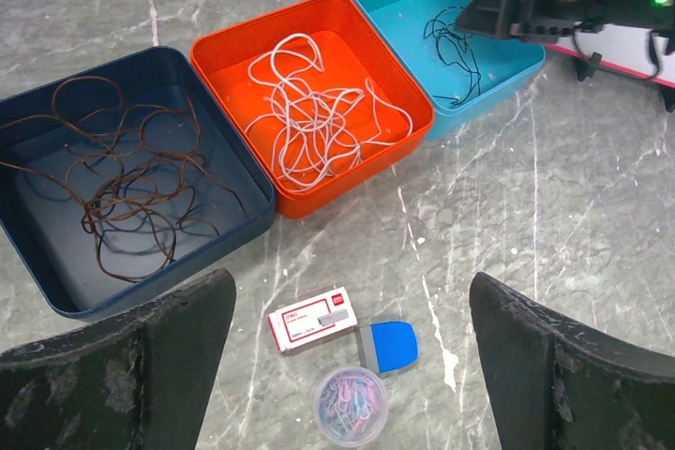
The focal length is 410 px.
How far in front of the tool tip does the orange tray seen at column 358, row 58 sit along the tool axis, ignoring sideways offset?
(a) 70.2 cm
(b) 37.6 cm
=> b
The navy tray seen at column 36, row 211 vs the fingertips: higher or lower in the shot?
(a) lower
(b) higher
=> b
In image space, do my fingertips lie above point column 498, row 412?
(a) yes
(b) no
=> a
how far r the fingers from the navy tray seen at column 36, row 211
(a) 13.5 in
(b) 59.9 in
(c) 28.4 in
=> a
